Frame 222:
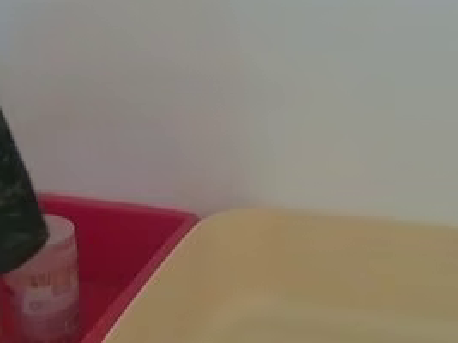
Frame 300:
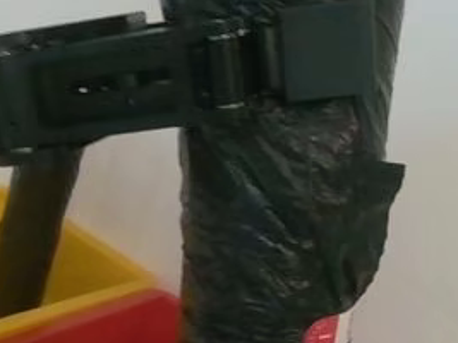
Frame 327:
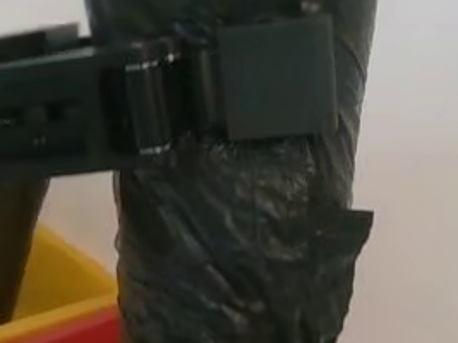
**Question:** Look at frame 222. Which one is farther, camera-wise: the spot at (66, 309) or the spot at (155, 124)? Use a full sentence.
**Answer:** Of the spot at (66, 309) and the spot at (155, 124), the one with the larger depth is the spot at (155, 124).

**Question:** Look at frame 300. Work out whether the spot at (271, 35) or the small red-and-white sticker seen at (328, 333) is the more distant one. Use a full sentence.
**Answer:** Of the spot at (271, 35) and the small red-and-white sticker seen at (328, 333), the more remote from the camera is the small red-and-white sticker seen at (328, 333).

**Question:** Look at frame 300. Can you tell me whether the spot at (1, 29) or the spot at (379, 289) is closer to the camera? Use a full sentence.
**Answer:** Comparing how far the spot at (1, 29) and the spot at (379, 289) are from the camera, the nearer is the spot at (379, 289).

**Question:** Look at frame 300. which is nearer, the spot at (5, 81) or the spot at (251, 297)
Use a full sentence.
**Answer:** Depth-wise, of the spot at (5, 81) and the spot at (251, 297), the nearer is the spot at (5, 81).

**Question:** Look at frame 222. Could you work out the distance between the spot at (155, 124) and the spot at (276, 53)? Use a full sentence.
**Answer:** The distance separating the spot at (155, 124) and the spot at (276, 53) is roughly 101 millimetres.

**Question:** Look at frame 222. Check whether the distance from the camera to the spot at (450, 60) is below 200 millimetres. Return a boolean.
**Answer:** False

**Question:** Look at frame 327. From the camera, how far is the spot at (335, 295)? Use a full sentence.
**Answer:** Along the camera's viewing axis, the spot at (335, 295) is 139 millimetres out.

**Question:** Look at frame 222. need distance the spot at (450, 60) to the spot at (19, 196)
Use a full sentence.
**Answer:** In the real scene, the spot at (450, 60) and the spot at (19, 196) are separated by 293 millimetres, point to point.

